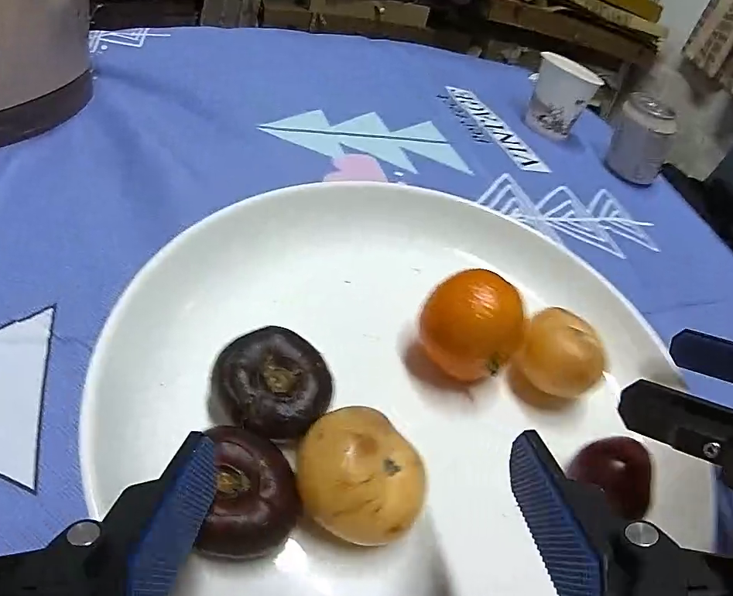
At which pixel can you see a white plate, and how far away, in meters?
(363, 267), 0.239 meters

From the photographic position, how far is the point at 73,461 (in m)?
0.146

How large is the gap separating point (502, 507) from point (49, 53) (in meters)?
0.402

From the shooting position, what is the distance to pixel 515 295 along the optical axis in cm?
18.8

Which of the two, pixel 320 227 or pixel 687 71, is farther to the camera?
pixel 687 71

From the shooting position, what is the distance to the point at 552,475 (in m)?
0.091

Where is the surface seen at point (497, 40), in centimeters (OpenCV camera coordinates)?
(38.9, -77.1, 123.7)

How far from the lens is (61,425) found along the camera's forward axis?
0.154 metres

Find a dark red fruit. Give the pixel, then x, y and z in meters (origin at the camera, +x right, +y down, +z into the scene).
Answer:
[610,474], at (0.089, 0.064, 0.149)

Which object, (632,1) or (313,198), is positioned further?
(632,1)

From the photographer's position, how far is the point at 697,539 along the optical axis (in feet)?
0.470

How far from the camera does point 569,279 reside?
0.247 meters

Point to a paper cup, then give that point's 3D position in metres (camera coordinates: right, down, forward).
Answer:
[560, 95], at (0.204, -0.216, 0.443)

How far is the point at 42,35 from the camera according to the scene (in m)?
0.246

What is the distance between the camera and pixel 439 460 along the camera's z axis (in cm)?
17.8

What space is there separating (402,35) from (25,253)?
1320 millimetres

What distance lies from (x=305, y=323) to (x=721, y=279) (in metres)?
0.402

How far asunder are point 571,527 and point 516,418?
5.07 inches

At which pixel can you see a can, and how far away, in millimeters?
(642, 139), 419 millimeters

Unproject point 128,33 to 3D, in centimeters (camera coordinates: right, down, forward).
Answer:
(-26.7, -30.1, 42.9)

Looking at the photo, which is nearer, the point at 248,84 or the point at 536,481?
the point at 536,481
